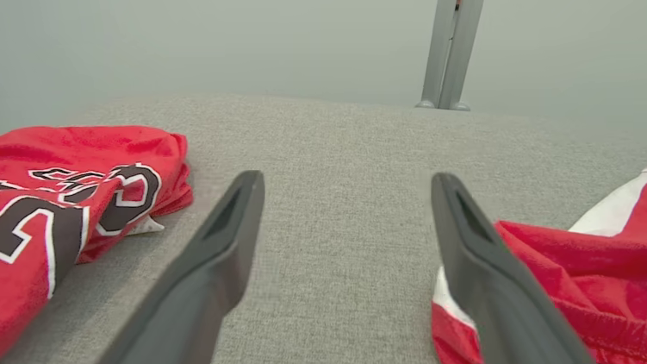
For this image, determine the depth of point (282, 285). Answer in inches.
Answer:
9.3 in
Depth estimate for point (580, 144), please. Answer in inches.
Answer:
15.1 in
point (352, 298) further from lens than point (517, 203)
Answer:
Nope
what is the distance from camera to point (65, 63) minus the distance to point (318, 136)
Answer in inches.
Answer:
15.0 in
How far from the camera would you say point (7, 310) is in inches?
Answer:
7.1 in
